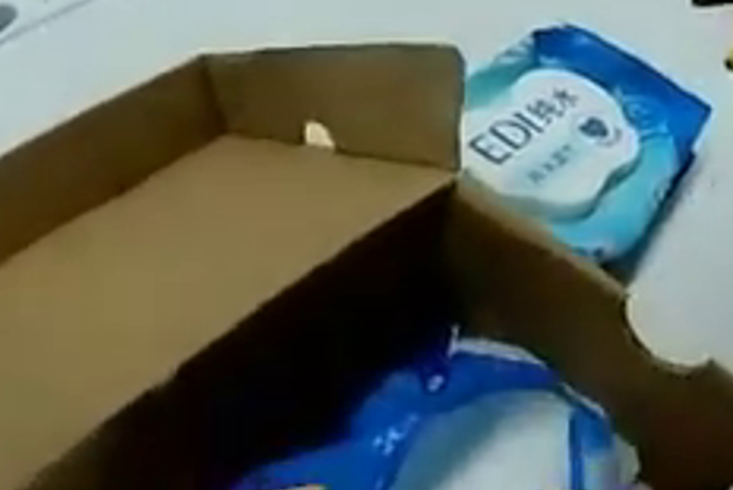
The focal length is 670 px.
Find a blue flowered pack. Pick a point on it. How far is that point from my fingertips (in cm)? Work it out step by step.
Where the fingertips would meet: pixel (426, 446), depth ~ 12.4 cm
Blue flowered pack: pixel (579, 131), depth ~ 30.3 cm
Forward = object depth - fingertip depth = 30.3 - 12.4 = 17.9 cm
Right of the fingertips ~ 6.8 cm
Down from the fingertips ~ -7.8 cm
Total distance = sqrt(forward**2 + right**2 + down**2) = sqrt(17.9**2 + 6.8**2 + (-7.8)**2) = 20.7 cm
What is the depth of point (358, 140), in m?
0.232
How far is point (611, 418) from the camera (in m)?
0.192
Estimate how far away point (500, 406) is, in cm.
18.4
